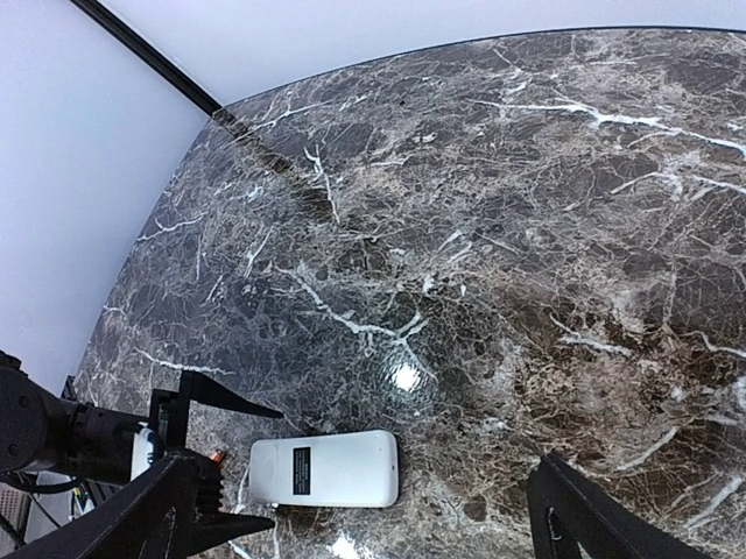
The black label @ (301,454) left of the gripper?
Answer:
Yes.
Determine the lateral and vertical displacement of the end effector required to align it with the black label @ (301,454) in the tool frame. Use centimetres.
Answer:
left 4.7 / down 15.3
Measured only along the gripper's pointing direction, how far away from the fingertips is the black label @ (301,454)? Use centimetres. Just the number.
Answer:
13.5
